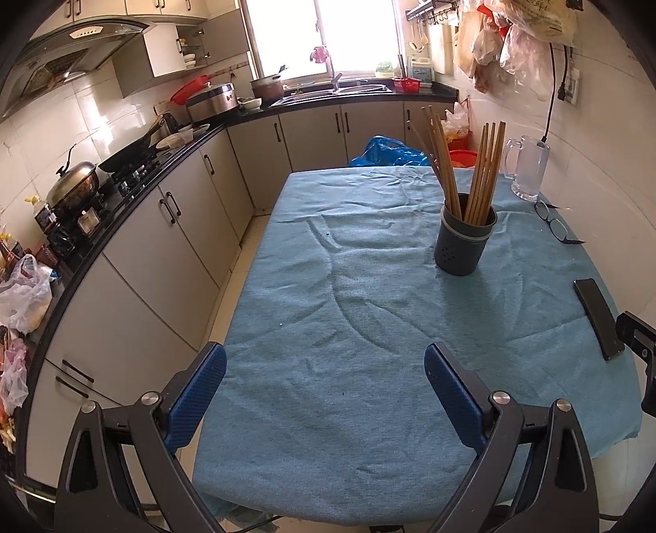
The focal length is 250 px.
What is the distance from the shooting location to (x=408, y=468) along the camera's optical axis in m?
0.19

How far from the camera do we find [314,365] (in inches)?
11.47

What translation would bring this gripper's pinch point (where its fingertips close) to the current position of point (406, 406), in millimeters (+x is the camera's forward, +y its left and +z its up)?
(110, -88, -112)

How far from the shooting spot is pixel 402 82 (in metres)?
1.14

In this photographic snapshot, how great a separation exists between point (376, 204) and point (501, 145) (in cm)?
28.3

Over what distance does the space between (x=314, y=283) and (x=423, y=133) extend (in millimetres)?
1385

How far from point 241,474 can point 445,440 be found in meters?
0.23

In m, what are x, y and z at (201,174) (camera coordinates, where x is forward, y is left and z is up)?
(1.126, 0.648, 0.515)

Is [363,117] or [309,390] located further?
[363,117]

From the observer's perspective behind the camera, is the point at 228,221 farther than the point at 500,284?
Yes

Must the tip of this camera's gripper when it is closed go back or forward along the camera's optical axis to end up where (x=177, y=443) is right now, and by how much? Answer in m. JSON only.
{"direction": "back", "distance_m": 0.070}

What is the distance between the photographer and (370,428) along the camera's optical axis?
230 millimetres

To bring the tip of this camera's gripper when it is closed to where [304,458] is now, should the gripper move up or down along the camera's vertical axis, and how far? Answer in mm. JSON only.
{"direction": "down", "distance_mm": 162}

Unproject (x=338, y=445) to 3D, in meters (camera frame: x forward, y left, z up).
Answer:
(0.221, -0.013, -0.181)

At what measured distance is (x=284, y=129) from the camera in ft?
4.41

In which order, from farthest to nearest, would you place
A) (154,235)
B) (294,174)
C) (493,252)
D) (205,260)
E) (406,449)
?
1. (205,260)
2. (154,235)
3. (294,174)
4. (493,252)
5. (406,449)

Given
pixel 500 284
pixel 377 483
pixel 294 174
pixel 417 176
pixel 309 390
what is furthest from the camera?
pixel 294 174

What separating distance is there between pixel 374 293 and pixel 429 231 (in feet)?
0.57

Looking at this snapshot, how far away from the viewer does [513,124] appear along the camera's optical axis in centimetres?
65.1

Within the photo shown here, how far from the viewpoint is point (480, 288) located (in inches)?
12.96

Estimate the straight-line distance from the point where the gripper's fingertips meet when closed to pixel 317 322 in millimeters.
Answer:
206

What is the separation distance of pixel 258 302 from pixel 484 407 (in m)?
0.34

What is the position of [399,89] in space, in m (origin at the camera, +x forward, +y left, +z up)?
(1.211, -0.452, 1.139)

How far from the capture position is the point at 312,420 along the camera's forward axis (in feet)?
0.80

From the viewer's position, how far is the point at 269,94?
1.42 meters

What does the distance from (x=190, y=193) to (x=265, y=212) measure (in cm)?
81.8

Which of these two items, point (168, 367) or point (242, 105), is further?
point (242, 105)
